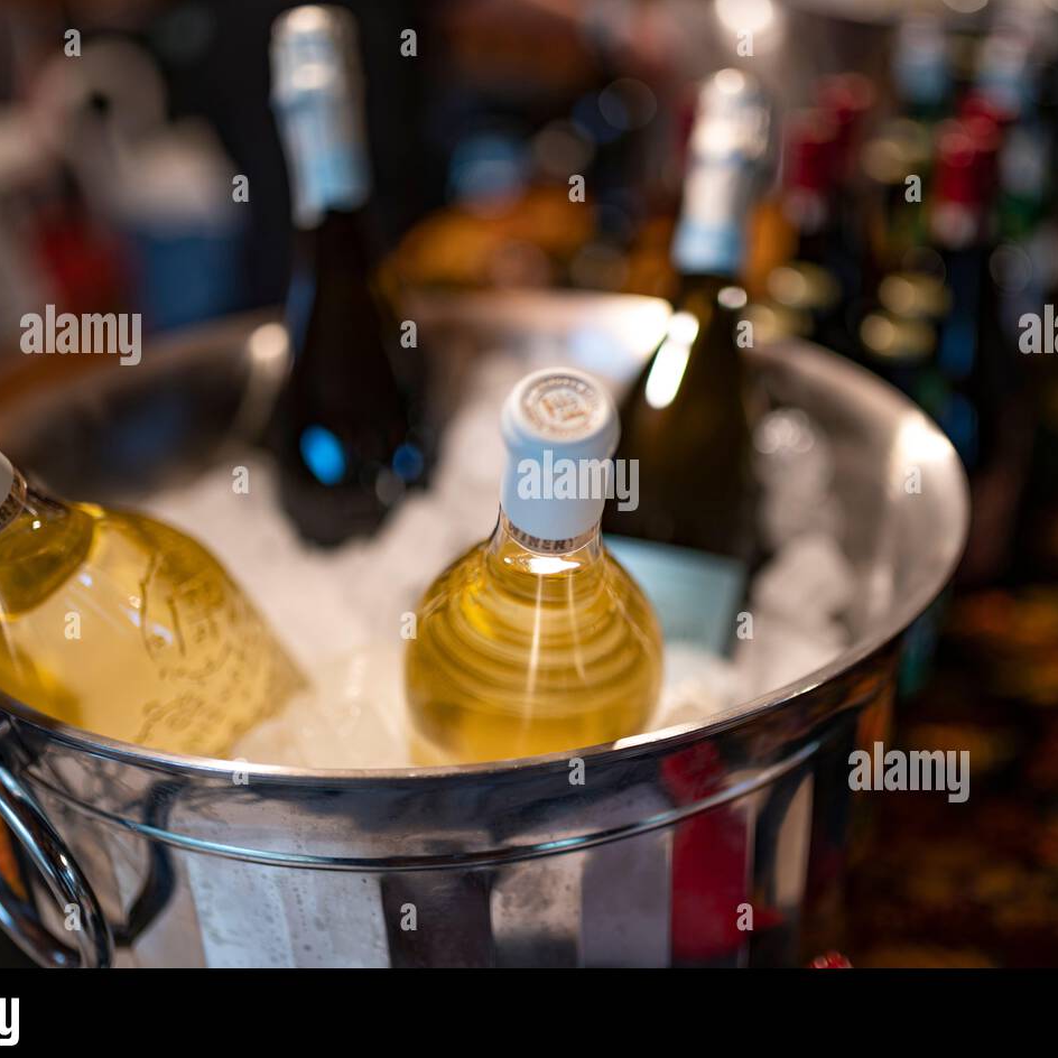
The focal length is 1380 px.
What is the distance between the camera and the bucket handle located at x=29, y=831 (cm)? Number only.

38.3

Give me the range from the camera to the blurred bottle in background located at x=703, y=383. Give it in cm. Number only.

62.3

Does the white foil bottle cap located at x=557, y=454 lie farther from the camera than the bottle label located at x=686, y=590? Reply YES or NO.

NO

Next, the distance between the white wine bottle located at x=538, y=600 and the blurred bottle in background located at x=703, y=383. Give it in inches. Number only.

9.3

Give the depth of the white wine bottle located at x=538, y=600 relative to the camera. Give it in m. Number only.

0.413

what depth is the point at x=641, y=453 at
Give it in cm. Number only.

61.9

